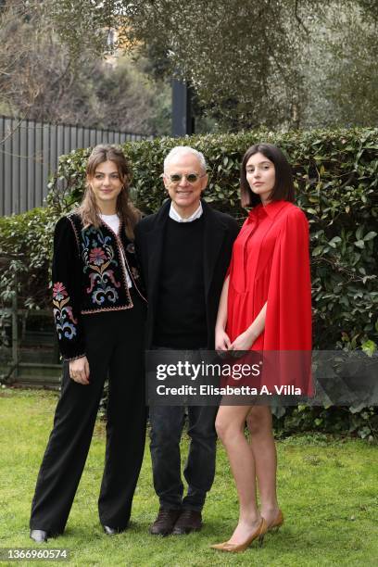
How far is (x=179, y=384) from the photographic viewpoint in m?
4.21

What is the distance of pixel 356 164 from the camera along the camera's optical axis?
609 centimetres

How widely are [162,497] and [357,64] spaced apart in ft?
37.2

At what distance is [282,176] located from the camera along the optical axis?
13.4 ft

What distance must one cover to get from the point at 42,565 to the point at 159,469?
2.59ft

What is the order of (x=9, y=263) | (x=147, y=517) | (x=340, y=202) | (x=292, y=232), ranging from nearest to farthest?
(x=292, y=232) < (x=147, y=517) < (x=340, y=202) < (x=9, y=263)

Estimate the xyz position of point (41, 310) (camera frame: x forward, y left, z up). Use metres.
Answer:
(9.19, 1.62, -0.30)

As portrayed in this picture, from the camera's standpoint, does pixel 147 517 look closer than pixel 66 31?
Yes

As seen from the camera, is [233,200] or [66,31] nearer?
[233,200]

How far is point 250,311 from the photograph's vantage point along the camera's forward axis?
3971 mm

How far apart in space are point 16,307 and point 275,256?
5.96 m

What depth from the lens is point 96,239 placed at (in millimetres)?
4293

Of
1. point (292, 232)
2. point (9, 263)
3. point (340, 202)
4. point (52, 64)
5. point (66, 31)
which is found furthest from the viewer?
point (52, 64)

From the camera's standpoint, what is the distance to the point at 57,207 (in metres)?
7.53

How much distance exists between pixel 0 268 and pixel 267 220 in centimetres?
588

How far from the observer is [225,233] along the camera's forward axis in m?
4.29

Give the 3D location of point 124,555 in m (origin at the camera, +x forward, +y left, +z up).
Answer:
(4.05, 0.31, -1.32)

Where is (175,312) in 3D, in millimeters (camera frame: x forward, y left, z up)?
(4234, 68, -148)

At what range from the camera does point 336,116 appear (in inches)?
669

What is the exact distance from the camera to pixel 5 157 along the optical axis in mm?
15016

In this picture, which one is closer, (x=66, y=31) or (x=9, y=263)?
(x=9, y=263)

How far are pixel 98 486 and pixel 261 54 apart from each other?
8730mm

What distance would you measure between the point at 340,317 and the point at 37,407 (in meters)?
3.38
